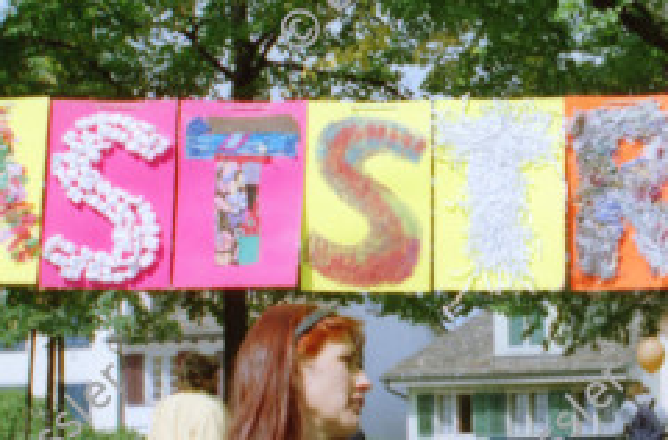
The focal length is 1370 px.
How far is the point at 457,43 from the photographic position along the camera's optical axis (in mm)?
18348

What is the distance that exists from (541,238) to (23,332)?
24.3m

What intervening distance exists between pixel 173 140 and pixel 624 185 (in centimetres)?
338

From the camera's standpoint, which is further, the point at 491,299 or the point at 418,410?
the point at 418,410

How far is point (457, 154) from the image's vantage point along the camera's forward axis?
33.7 feet

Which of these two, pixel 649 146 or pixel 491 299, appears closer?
pixel 649 146

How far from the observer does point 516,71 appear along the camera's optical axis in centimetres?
1709

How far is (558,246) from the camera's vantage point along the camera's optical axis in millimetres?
10158

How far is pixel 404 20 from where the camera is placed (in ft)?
59.5

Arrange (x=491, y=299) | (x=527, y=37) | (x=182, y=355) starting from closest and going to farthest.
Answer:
1. (x=182, y=355)
2. (x=527, y=37)
3. (x=491, y=299)

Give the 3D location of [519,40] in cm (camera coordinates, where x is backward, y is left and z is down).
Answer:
(-1632, -222, -216)

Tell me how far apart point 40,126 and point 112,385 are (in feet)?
133

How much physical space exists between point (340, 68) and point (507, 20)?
137 inches

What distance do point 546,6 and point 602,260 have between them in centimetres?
676

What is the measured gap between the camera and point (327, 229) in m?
10.2

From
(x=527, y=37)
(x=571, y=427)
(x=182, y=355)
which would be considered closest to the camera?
(x=182, y=355)

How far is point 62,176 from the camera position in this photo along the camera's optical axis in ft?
33.8

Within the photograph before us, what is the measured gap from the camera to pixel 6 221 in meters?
10.3

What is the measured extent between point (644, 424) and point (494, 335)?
31376 mm

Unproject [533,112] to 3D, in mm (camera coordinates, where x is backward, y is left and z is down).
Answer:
(-10315, -1511, -814)

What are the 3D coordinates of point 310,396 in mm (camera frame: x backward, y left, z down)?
(-3096, 51, 397)

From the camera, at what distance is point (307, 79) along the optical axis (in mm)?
19380

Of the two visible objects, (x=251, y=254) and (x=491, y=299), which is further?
(x=491, y=299)
